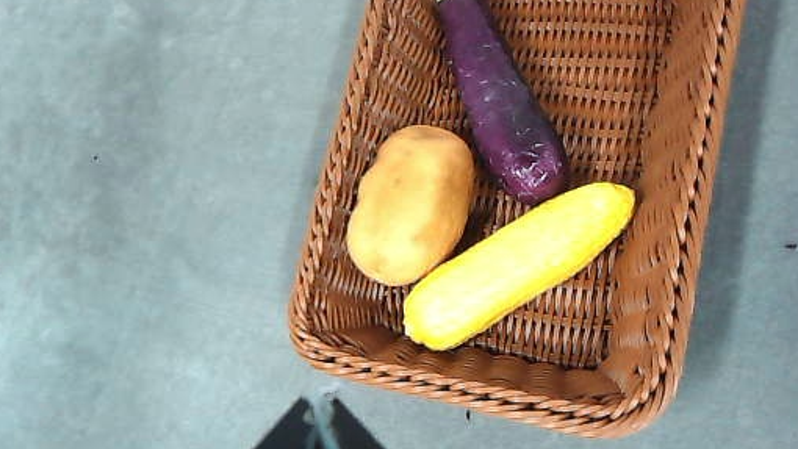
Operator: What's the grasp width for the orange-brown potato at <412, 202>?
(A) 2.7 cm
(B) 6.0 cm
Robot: (B)
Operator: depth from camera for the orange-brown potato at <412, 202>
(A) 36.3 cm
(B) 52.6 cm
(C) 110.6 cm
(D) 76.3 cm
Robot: (A)
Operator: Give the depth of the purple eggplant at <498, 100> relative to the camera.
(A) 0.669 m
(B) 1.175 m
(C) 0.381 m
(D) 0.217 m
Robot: (C)
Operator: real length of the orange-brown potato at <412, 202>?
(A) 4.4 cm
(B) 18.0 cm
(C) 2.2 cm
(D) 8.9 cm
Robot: (D)
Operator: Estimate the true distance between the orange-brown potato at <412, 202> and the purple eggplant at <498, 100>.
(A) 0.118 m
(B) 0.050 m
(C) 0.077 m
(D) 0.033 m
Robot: (C)
